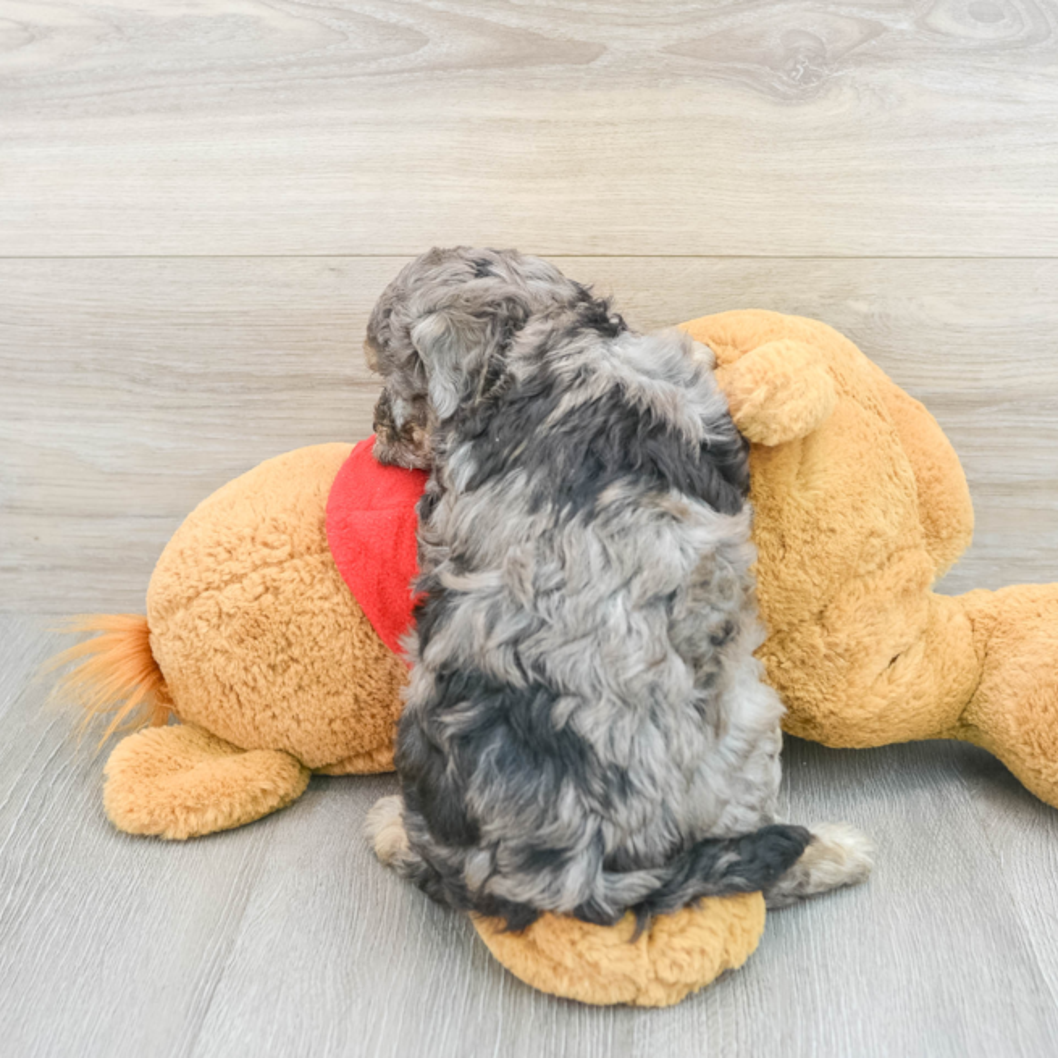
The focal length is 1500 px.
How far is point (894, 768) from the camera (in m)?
0.750
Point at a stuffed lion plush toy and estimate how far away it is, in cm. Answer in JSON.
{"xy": [827, 611], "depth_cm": 66.9}
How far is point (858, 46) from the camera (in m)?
0.742
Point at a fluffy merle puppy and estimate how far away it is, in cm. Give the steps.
Position in the image: (575, 612)
Endpoints: (498, 254), (643, 918)
Size in the image = sqrt((643 - 498)^2 + (918 - 254)^2) = 680 px
Actual size ≈ 26.3 cm
Depth = focal length * actual size / size in the image = 1500 * 26.3 / 680 = 58.0 cm
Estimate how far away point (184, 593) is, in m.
0.697
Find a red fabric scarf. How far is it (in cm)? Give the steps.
Position in the image: (377, 538)
Endpoints: (364, 440), (394, 653)
Size in the image = sqrt((394 - 364)^2 + (653 - 440)^2) = 215 px
Actual size ≈ 9.6 cm
Depth = focal length * actual size / size in the image = 1500 * 9.6 / 215 = 67.0 cm
